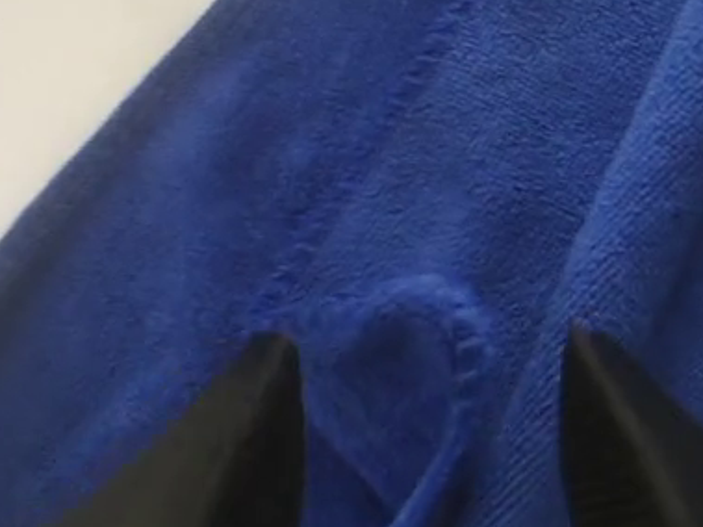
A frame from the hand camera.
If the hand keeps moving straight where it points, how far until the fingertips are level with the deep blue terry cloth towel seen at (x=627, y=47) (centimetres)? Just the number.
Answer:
7.2
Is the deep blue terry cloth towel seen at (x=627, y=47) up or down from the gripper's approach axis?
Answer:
up
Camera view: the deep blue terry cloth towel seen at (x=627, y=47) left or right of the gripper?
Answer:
right
